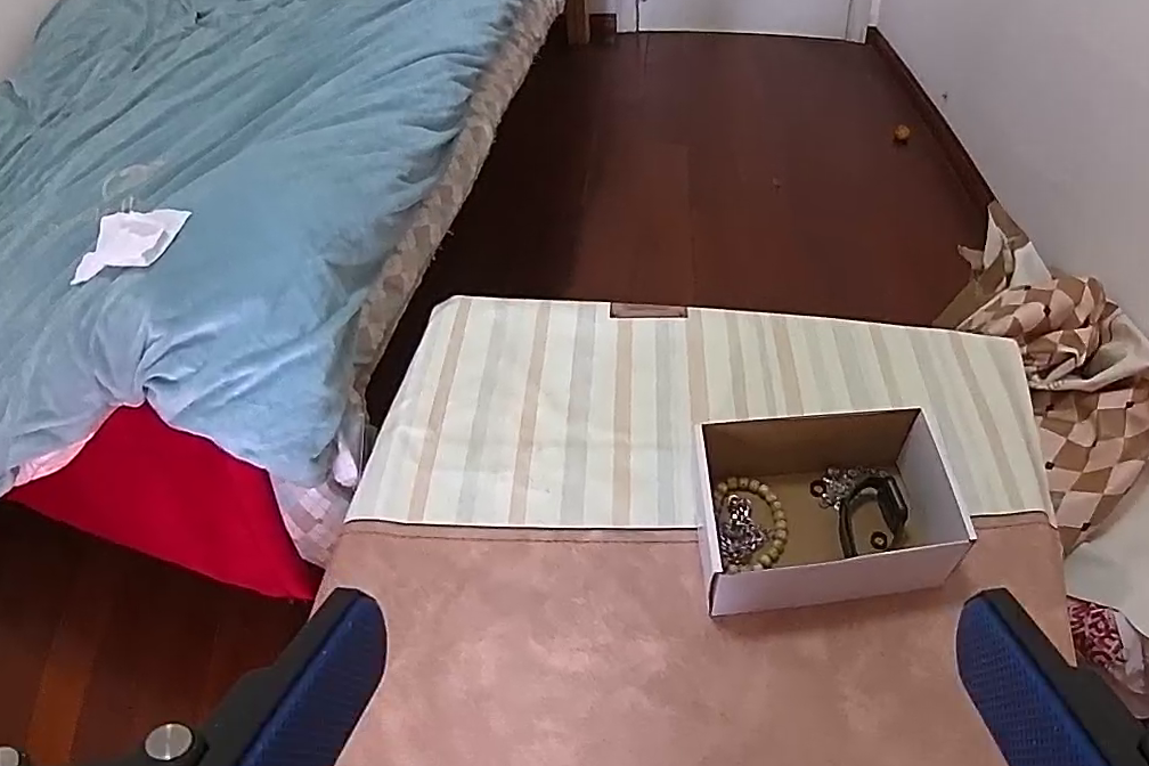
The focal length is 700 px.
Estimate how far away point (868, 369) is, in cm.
63.8
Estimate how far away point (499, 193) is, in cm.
161.9
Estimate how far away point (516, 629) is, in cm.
46.6
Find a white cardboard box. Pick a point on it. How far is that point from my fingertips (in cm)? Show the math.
Where the fingertips would meet: at (665, 571), depth ≈ 13.1 cm
White cardboard box: at (773, 451), depth ≈ 53.3 cm
Forward = object depth − fingertip depth = 53.3 − 13.1 = 40.2 cm
Right of the fingertips ≈ 8.2 cm
Down from the fingertips ≈ 1.3 cm
Distance = √(forward² + right² + down²) = √(40.2² + 8.2² + 1.3²) = 41.0 cm
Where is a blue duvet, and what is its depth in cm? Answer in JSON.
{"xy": [273, 75], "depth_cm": 82.1}
